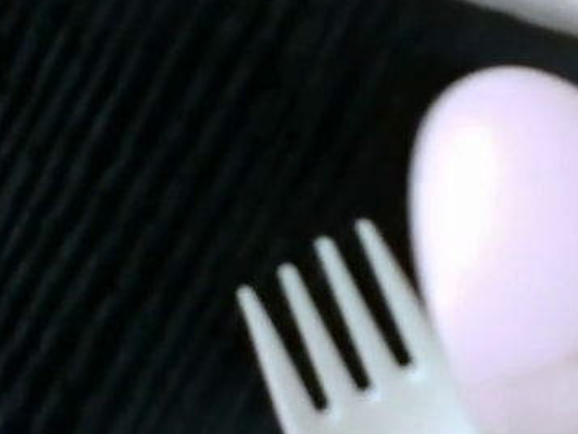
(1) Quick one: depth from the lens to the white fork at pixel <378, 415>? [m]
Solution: That's 0.133 metres.
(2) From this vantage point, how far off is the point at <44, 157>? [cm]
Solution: Around 12.6 centimetres.
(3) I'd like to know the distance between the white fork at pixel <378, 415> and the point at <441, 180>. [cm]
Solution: Around 3.5 centimetres.
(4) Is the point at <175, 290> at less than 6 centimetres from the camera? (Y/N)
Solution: N.
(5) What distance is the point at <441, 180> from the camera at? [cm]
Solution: It's roughly 11.9 centimetres from the lens.
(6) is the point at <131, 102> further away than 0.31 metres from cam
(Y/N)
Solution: N.
